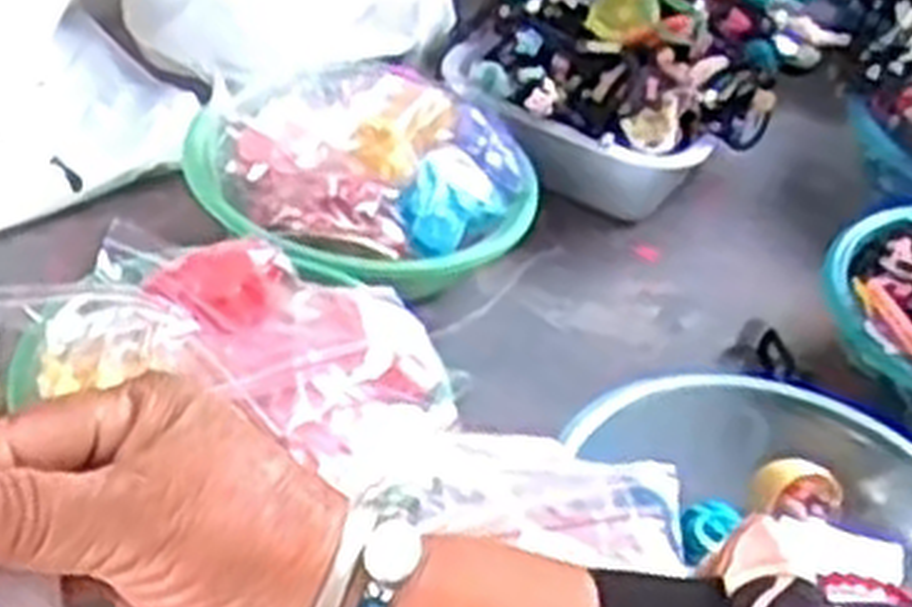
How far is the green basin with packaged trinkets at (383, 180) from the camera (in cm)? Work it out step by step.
Opposite edges: (191, 121), (530, 229)
Real size ≈ 24.3 cm
Apparent size = √((530 − 191)² + (229 − 121)²) = 356 px
Focal length ≈ 1410 px
Distance = focal length × real size / apparent size = 1410 × 24.3 / 356 = 96.2 cm
